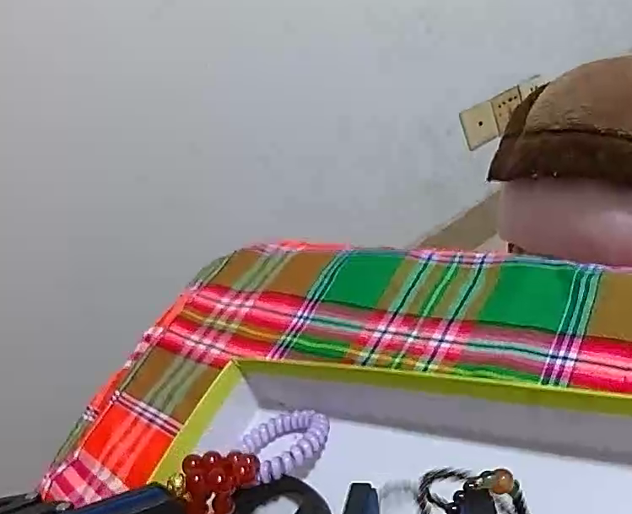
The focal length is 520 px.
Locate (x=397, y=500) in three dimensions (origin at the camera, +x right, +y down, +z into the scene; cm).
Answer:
(3.1, 9.7, 19.1)

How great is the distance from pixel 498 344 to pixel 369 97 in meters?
0.807

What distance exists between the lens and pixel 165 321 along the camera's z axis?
412 millimetres

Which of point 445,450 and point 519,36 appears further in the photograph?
point 519,36

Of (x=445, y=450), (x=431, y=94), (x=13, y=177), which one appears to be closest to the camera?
(x=445, y=450)

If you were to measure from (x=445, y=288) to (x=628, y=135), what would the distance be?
0.559 ft

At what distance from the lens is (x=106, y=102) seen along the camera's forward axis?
772 millimetres

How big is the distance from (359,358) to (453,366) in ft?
0.183

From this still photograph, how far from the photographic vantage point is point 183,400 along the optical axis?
316 millimetres

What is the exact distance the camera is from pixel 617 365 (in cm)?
19.2

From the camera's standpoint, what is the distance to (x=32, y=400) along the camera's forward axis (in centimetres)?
84.1

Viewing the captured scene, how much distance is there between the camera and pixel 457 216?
1.124 meters

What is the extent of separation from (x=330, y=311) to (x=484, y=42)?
92.4cm

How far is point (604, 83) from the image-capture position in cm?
35.0

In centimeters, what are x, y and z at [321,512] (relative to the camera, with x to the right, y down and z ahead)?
(0.0, 10.0, 18.7)

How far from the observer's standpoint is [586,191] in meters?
0.318

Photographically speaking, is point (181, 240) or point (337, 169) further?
point (337, 169)

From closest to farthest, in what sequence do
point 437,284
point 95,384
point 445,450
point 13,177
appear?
1. point 445,450
2. point 437,284
3. point 13,177
4. point 95,384

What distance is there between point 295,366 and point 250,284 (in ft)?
0.524

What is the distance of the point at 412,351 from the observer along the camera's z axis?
0.260 m

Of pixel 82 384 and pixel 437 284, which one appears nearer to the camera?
pixel 437 284

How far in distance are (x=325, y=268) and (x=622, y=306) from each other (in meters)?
0.196

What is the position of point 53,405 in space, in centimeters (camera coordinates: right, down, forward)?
(-50.5, 24.5, 86.2)
